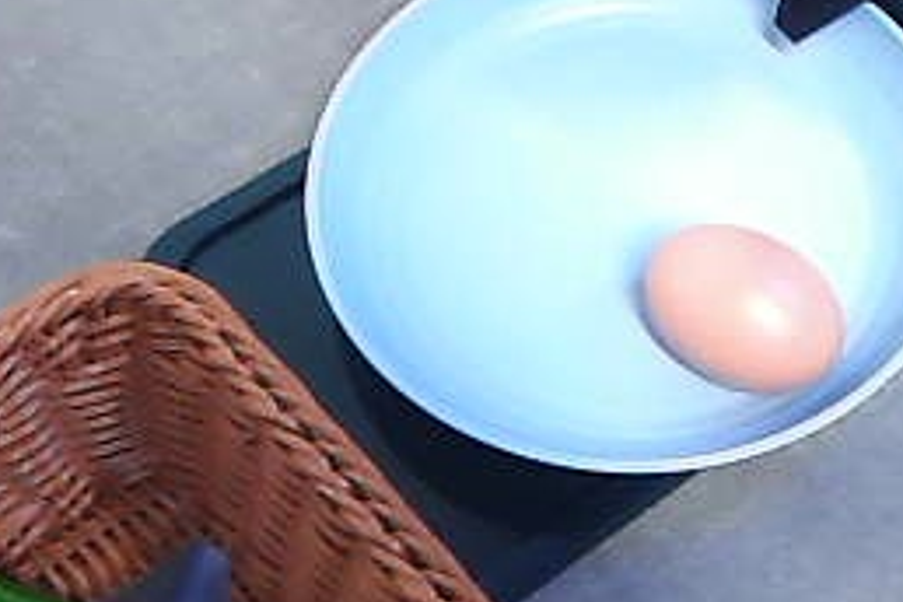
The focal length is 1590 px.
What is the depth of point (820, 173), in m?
0.52
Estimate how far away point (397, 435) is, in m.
0.47
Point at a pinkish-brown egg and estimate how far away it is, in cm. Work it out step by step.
Location: (743, 309)
Edges: (648, 262), (839, 357)
Apparent size = sqrt((839 - 648)^2 + (357 - 262)^2) = 213 px
Real size: about 6.5 cm
Depth = focal length * real size / apparent size = 1590 * 6.5 / 213 = 48.5 cm
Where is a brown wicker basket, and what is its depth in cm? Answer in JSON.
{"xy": [120, 414], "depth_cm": 44.3}
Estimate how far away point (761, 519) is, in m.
0.46
